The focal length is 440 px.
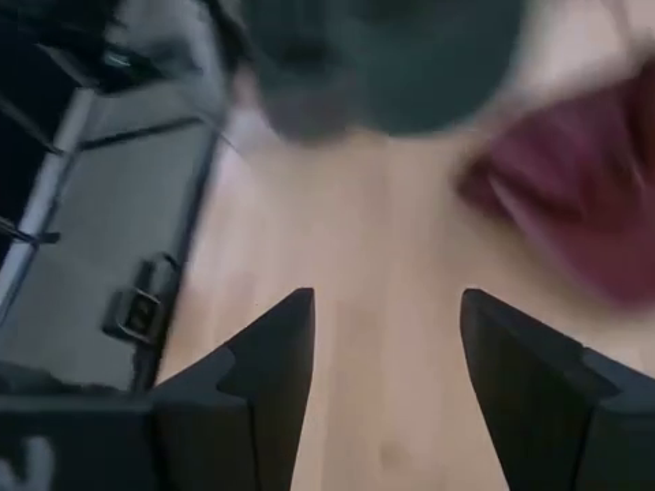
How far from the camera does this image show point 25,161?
2.447 meters

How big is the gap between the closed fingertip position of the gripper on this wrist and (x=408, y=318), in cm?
28.2

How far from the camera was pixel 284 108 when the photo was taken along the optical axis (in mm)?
503

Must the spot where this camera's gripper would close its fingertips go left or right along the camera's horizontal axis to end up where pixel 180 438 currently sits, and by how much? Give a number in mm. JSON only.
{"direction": "left", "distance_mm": 28}

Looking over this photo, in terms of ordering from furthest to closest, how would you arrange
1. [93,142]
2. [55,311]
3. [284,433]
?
1. [93,142]
2. [55,311]
3. [284,433]

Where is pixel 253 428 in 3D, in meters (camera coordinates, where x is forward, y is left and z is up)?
(0.064, 0.011, -0.027)

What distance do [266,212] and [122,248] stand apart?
1719mm

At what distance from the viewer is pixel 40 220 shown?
237.8 cm

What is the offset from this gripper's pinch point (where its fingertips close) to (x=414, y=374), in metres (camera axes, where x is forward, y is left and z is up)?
(0.248, -0.056, -0.086)

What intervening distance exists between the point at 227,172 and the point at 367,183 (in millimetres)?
196

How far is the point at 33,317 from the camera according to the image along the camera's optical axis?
79.32 inches

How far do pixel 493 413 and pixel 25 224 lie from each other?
2.760 meters

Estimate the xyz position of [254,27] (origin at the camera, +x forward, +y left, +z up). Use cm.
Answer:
(49.7, 8.2, 24.5)

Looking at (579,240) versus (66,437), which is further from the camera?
(579,240)

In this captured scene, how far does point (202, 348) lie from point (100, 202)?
2.084 metres

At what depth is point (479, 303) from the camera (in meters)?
0.095

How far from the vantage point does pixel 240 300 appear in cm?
45.7

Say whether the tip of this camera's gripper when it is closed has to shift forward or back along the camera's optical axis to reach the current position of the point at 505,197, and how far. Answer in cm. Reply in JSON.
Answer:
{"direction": "forward", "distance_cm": 24.1}

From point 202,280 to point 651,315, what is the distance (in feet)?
1.358

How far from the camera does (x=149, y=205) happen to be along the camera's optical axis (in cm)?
206.7

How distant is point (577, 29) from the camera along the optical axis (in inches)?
18.40

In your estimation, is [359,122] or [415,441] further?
[359,122]

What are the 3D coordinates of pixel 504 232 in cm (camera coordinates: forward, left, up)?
(38.7, -15.7, 1.2)

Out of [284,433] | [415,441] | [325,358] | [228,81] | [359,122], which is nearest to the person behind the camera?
[284,433]

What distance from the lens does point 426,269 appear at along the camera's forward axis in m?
0.397

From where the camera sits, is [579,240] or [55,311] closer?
[579,240]

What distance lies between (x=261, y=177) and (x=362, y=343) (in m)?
0.249
